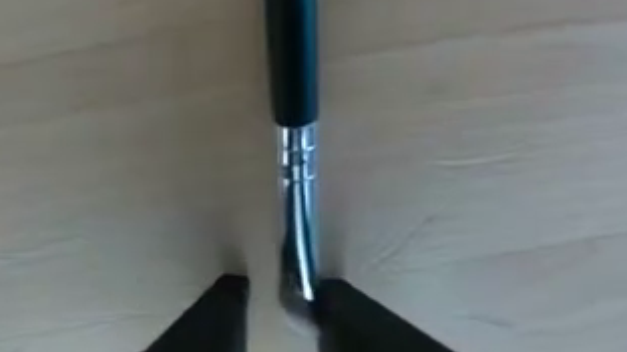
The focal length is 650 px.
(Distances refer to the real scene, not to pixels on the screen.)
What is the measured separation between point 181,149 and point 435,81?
0.096ft

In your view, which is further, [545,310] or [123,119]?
[545,310]

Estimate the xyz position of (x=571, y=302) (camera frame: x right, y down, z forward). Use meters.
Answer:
(0.034, 0.017, 0.093)

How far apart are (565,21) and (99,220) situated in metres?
0.06

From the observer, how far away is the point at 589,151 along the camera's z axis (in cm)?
8.1

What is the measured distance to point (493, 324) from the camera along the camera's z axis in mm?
93

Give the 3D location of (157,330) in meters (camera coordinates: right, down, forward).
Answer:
(-0.023, 0.022, 0.091)

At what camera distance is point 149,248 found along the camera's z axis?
0.08m

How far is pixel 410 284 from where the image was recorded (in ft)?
0.29

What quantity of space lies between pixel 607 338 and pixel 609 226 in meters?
0.02

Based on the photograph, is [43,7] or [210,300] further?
[210,300]

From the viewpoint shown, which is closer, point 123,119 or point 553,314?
point 123,119

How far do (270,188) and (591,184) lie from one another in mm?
38

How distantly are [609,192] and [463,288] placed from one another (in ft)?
0.07

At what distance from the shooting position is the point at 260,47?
70 millimetres

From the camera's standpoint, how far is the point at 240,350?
8.1cm

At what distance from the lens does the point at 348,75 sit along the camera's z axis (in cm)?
7.4

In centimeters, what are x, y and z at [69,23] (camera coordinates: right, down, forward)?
(-2.6, -1.6, 6.7)

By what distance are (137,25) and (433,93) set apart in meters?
0.03

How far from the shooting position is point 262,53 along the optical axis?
0.233 feet

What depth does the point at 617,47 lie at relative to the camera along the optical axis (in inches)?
2.95
